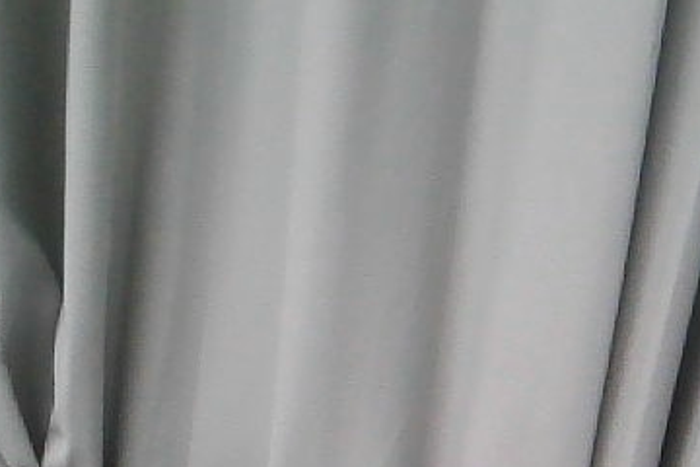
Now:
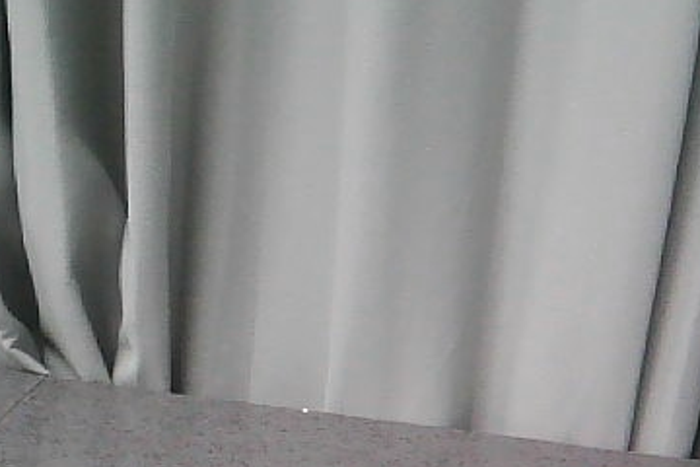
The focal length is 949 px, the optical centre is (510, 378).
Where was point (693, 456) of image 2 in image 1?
out of view
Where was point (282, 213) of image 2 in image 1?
[227, 297]
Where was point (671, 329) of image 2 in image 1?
[621, 420]
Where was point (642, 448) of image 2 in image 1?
out of view
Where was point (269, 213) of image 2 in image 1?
[213, 297]
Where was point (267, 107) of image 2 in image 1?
[214, 192]
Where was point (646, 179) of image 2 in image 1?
[596, 271]
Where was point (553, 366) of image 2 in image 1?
[502, 455]
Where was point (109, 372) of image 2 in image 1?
[39, 460]
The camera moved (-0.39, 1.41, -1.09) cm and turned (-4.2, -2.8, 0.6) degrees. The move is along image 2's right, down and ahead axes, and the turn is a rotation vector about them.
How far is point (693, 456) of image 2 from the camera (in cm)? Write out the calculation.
In image 1: out of view, so can't triangulate
Depth by eye ≈ 74.9 cm
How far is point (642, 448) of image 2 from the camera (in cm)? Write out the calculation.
In image 1: out of view, so can't triangulate
Depth by eye ≈ 73.1 cm
